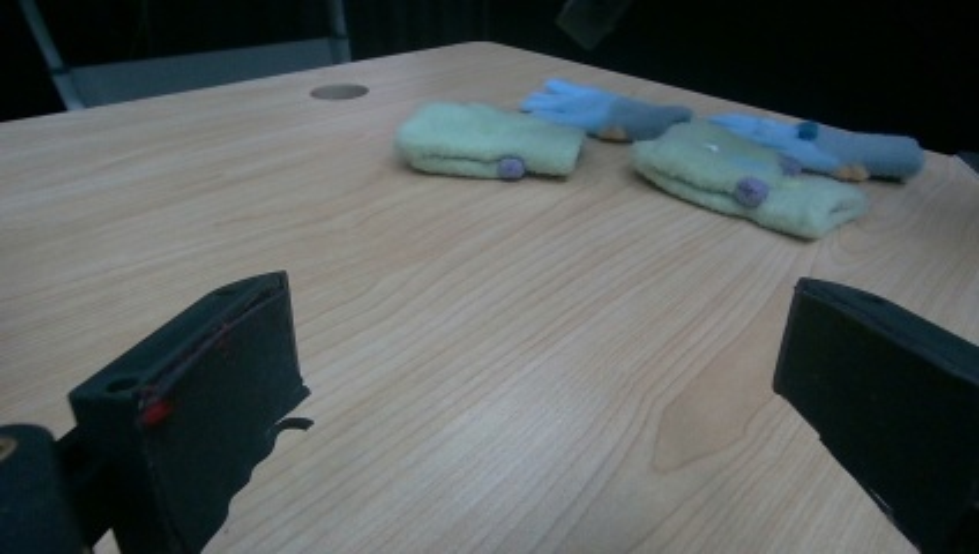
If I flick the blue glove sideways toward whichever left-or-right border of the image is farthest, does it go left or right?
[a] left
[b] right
[a] left
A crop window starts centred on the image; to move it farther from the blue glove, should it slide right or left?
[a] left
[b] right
[a] left
